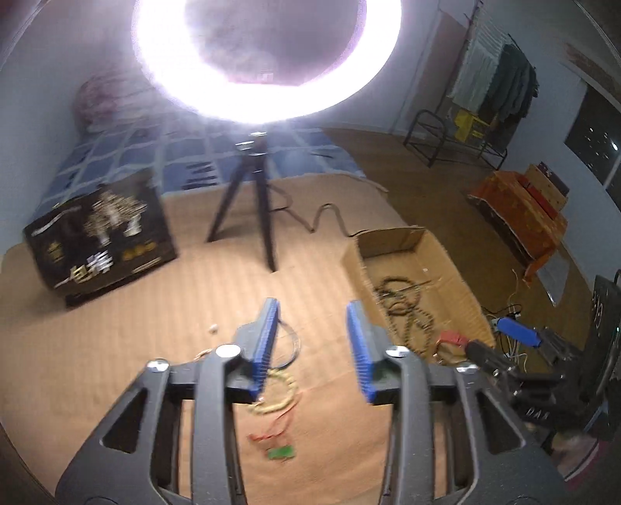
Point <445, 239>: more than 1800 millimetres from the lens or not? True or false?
False
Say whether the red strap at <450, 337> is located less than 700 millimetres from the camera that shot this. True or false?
True
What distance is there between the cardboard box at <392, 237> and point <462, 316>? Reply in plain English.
In the real scene, the cardboard box at <392, 237> and point <462, 316> are separated by 189 millimetres, point to point.
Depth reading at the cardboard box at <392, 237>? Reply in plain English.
The cardboard box at <392, 237> lies at roughly 393 millimetres from the camera.
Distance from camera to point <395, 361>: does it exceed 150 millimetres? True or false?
False
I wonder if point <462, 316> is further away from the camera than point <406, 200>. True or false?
False
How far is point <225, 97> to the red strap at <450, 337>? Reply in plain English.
The 3D distance between point <225, 97> and the red strap at <450, 337> comes to 413 millimetres.
